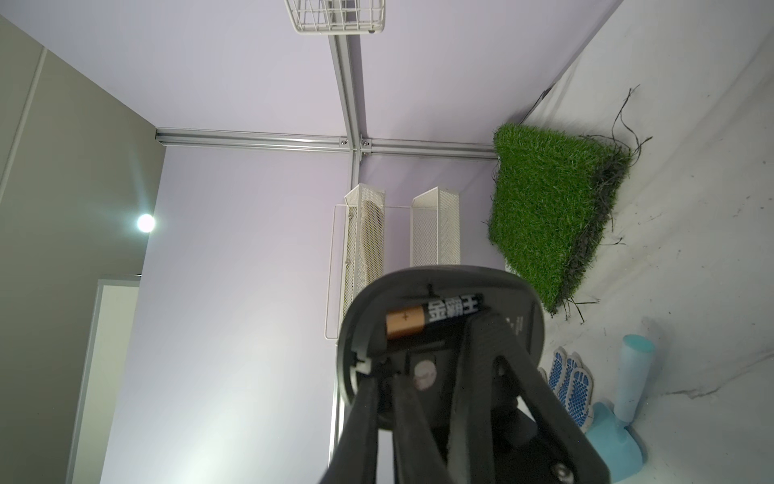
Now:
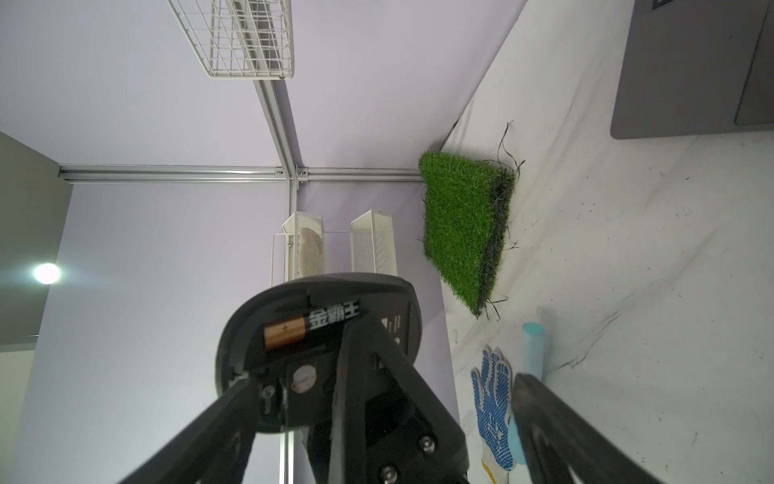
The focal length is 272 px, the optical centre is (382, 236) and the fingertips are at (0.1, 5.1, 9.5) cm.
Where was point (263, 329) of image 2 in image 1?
[386, 316]
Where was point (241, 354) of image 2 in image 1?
[364, 340]
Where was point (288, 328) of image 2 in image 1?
[408, 317]
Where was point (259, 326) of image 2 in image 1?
[381, 312]
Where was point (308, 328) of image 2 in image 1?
[427, 320]
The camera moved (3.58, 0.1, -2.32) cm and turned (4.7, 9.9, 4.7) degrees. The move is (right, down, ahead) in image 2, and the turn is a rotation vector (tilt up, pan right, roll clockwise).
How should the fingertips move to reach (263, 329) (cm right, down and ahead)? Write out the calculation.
Match in image 1: (386, 316)
Lens distortion: small
With the camera's turn undone = (386, 316) rotated by (-4.7, -9.9, -4.7) degrees = (346, 343)
Parallax in x = 346 - 263 = 83 px
Pixels from centre = 346 - 382 = -36 px
Depth = (focal length * move right - pixels from centre * move ahead) / parallax = (272 * 3.58 - (-36) * (-2.32)) / 83 = (973.76 - 83.52) / 83 = 890.24 / 83 = 10.7 cm
Right of the camera ~ -4.7 cm
Down from the camera ~ 3.4 cm
Offset = (right, down, depth) - fingertips = (-4.7, 3.4, 10.7) - (0.1, 5.1, 9.5) = (-4.8, -1.7, 1.2) cm
Between the fingers? no
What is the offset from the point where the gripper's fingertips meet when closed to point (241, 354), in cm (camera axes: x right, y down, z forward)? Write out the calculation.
Match in image 1: (364, 340)
Lens distortion: small
With the camera's turn undone = (364, 340) rotated by (-4.7, -9.9, -4.7) degrees = (324, 373)
Parallax in x = 324 - 241 = 83 px
Pixels from centre = 324 - 382 = -58 px
Depth = (focal length * move right - pixels from centre * move ahead) / parallax = (272 * 3.58 - (-58) * (-2.32)) / 83 = (973.76 - 134.56) / 83 = 839.2 / 83 = 10.1 cm
Right of the camera ~ -5.2 cm
Down from the camera ~ 4.1 cm
Offset = (right, down, depth) - fingertips = (-5.2, 4.1, 10.1) - (0.1, 5.1, 9.5) = (-5.3, -1.0, 0.6) cm
Between the fingers? no
